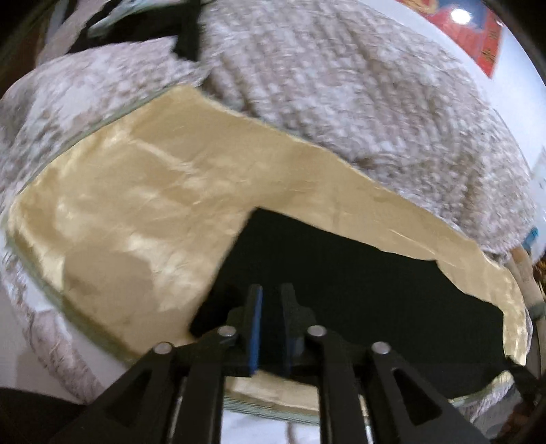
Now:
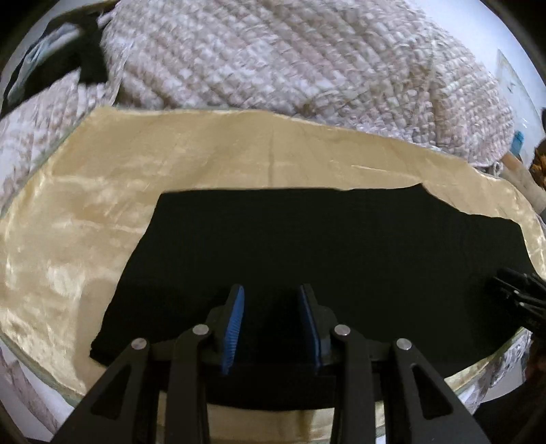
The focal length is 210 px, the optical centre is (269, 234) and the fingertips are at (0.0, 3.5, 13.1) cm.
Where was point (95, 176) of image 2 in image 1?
[181, 158]
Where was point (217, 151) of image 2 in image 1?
[294, 180]
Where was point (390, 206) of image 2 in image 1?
[410, 272]
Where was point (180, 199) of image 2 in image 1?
[270, 218]
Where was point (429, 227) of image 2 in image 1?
[432, 295]
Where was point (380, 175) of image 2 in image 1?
[408, 244]
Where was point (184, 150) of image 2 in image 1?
[266, 168]
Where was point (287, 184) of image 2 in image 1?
[345, 234]
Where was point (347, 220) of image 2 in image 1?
[380, 275]
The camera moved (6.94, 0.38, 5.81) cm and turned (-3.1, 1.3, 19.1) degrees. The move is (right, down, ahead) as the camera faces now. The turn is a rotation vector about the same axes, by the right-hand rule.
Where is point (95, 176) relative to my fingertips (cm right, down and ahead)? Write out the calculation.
In image 1: (181, 158)
Lens distortion: too large to triangulate
Estimated depth ~ 19.9 cm
Right of the camera ~ -23.1 cm
Down from the camera ~ -7.6 cm
From the fingertips = (right, down, depth) - fingertips = (-23.1, -7.6, 19.9) - (0.0, 3.5, 13.1) = (-23.1, -11.1, 6.8) cm
Between the fingers? no
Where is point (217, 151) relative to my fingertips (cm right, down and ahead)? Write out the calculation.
In image 1: (294, 180)
Lens distortion: too large to triangulate
Estimated depth ~ 25.6 cm
Right of the camera ~ -6.9 cm
Down from the camera ~ -11.0 cm
From the fingertips = (right, down, depth) - fingertips = (-6.9, -11.0, 25.6) - (0.0, 3.5, 13.1) = (-6.9, -14.5, 12.5) cm
Between the fingers? no
